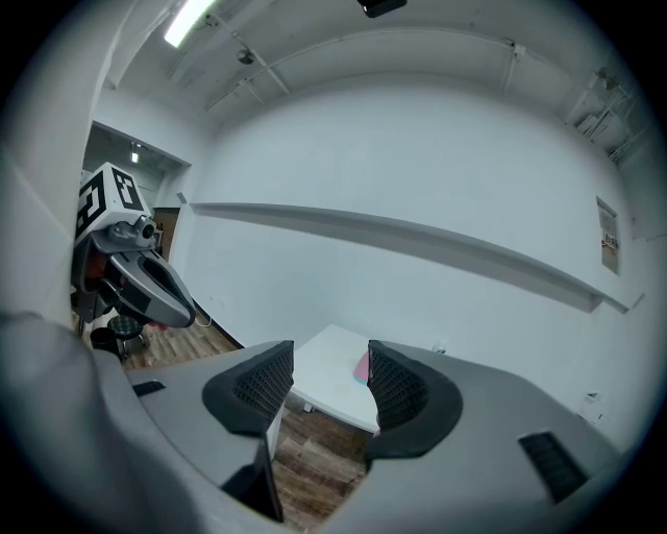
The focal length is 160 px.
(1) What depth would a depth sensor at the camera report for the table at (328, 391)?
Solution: 1.4 feet
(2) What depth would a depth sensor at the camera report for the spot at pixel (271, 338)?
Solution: 4.2 feet
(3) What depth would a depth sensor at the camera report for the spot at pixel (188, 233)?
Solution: 7.1 feet
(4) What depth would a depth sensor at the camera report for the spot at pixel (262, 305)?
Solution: 4.4 feet
